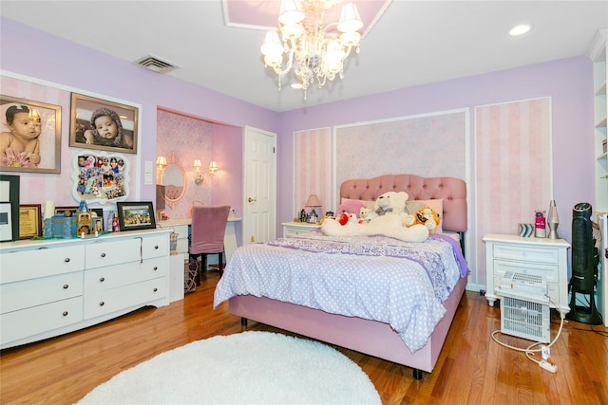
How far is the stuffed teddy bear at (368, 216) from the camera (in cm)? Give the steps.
Edges: (359, 215), (378, 215)
Actual size ≈ 22.0 cm
Size in pixels = 378 - 359 = 19 px
Focal length ≈ 310 px
Distance from the camera = focal length * actual size / size in pixels = 310 * 22.0 / 19 = 358.9 cm
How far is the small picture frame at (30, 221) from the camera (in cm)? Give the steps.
Edges: (29, 204), (29, 239)
Actual size ≈ 28.7 cm
Size in pixels = 239 - 204 = 35 px
Distance from the camera = focal length * actual size / size in pixels = 310 * 28.7 / 35 = 254.2 cm
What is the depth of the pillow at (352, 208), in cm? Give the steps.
Edges: (334, 215), (366, 201)
Actual size ≈ 45.0 cm
Size in pixels = sqrt((366 - 334)^2 + (215 - 201)^2) = 35 px
Distance from the camera = focal length * actual size / size in pixels = 310 * 45.0 / 35 = 398.6 cm
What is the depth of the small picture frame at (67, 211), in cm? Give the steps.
Edges: (54, 211), (77, 211)
Actual size ≈ 20.6 cm
Size in pixels = 77 - 54 = 23 px
Distance from the camera = focal length * actual size / size in pixels = 310 * 20.6 / 23 = 277.7 cm
